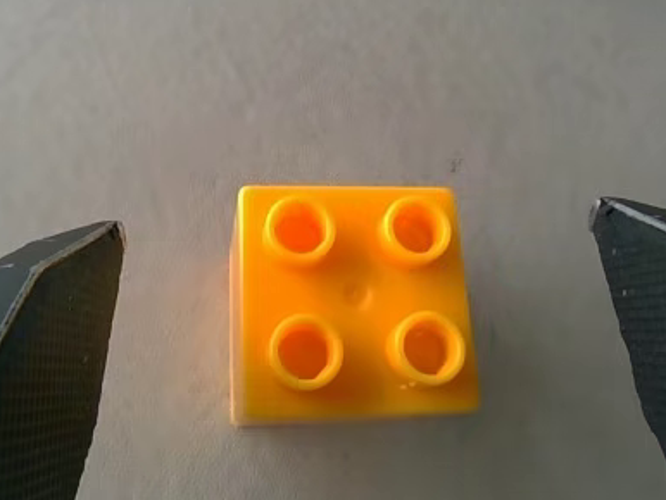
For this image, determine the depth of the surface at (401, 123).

5.7 inches

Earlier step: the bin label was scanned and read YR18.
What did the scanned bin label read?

The bin label read YR18.

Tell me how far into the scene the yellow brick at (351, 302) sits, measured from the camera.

3.8 inches

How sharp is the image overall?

It is slightly soft and grainy, but the main shapes are clear.

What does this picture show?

A yellow-orange toy building brick with four hollow round studs sits on a plain grey surface between two dark gripper fingers.

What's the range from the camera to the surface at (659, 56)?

6.3 inches

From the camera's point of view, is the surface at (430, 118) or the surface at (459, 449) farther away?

The surface at (430, 118)

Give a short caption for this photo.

Toy brick between gripper fingers

